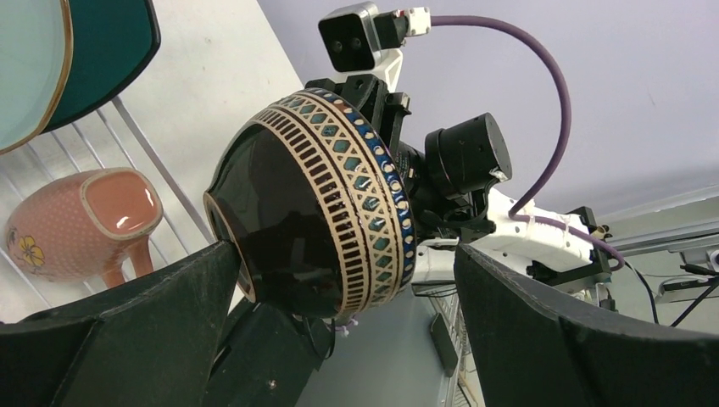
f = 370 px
Estimate how far from the lens the spot at pixel (615, 52) is. Use millimeters. Digits only.
Answer: 612
Estimate the distance from the camera to the spot at pixel (405, 220). Use millimeters. Digits only.
Answer: 139
please estimate depth for the spot at pixel (52, 25)
Use millimeters. Digits only.
Answer: 207
Camera distance of the spot at pixel (537, 146) in millimeters? Digits only.
Answer: 691
Which one is more in the foreground, the spot at pixel (23, 225) or the spot at pixel (509, 100)?
Answer: spot at pixel (23, 225)
what is distance of the spot at pixel (82, 64) to the camera
Use millimeters. Digits only.
Answer: 257
Give an estimate of the distance between the spot at pixel (405, 220) and the spot at pixel (23, 225). Use millimeters. Digits only.
Answer: 279
